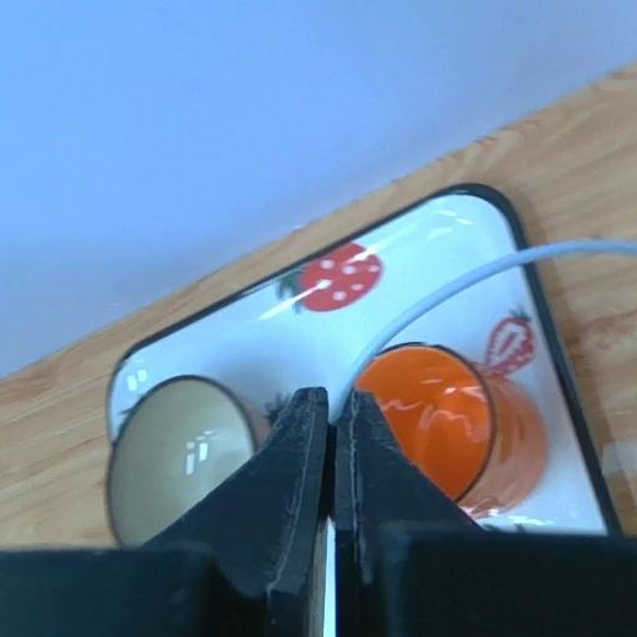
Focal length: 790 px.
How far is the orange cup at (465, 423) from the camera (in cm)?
42.7
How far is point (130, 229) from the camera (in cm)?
53.6
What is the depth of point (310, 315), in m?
0.548
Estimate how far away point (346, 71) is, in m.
0.427
